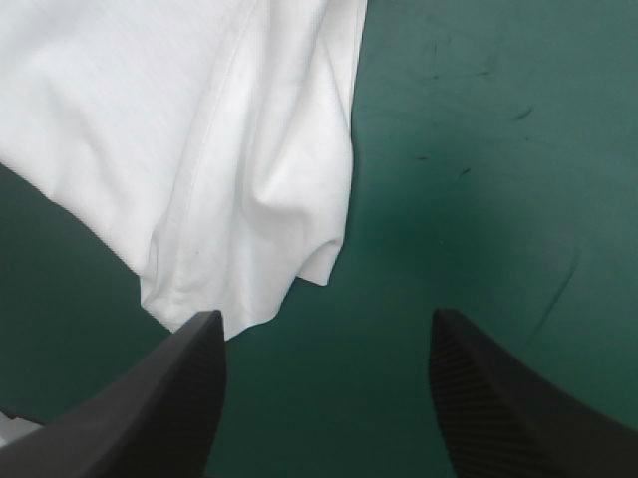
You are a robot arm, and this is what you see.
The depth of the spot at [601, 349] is 8.3 inches.
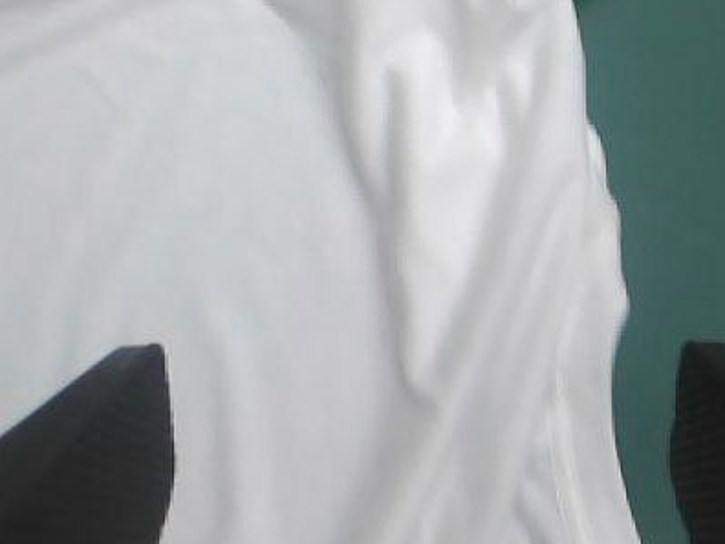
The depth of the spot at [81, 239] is 16.0 inches.
